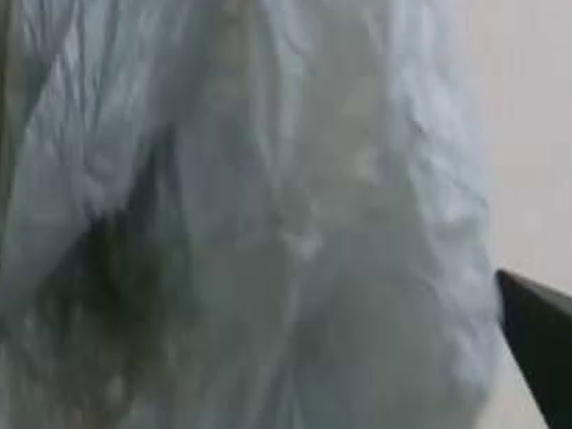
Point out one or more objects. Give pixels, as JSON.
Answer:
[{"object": "garbage bag", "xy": [226, 326]}]

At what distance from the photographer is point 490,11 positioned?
13.76 inches

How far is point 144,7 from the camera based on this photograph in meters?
0.109

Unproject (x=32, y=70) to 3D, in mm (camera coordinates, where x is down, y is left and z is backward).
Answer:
(-19, 43, -111)

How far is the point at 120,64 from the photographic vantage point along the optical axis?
109 mm

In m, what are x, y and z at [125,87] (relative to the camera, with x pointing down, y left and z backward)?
(-0.016, 0.026, -0.109)

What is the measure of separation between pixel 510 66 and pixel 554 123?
0.029 metres

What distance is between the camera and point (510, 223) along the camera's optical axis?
0.325 meters

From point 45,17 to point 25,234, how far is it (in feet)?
0.093

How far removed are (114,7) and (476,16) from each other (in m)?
0.272

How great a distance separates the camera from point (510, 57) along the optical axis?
342 mm

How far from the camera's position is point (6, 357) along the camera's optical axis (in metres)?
0.115

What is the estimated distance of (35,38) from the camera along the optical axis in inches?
4.41

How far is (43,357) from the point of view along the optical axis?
0.117 metres
